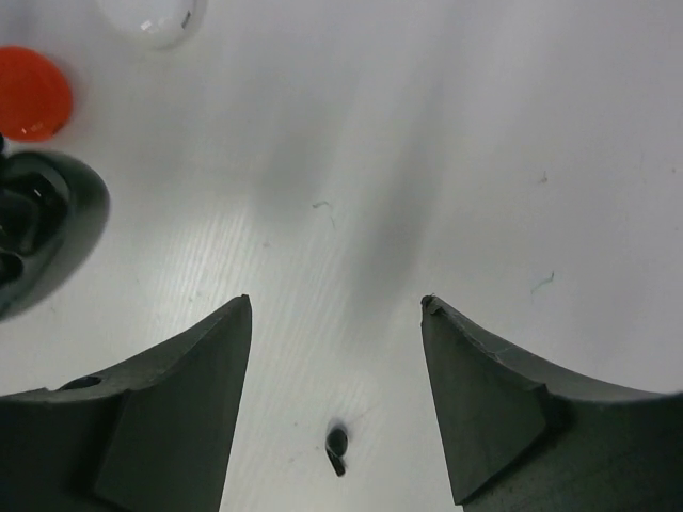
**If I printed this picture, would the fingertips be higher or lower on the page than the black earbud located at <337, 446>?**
higher

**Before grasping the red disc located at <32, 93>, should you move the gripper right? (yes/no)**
no

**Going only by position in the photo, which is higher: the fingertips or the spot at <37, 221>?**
the spot at <37, 221>

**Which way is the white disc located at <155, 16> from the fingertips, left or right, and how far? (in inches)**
left: 4 in

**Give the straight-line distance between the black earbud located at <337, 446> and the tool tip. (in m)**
0.14 m

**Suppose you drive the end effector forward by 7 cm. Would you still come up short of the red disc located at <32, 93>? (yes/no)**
yes

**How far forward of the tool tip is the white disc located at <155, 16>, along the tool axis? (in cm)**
14 cm

